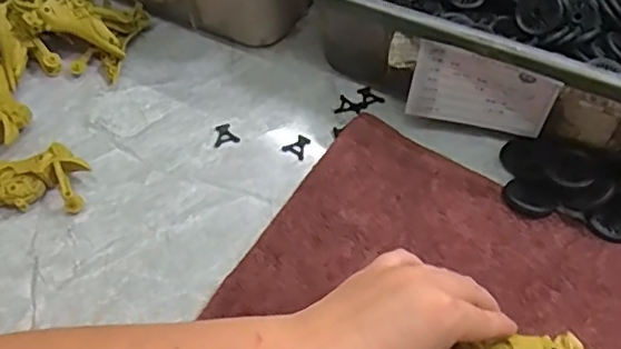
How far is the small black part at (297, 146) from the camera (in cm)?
51.4
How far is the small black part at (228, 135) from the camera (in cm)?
52.2
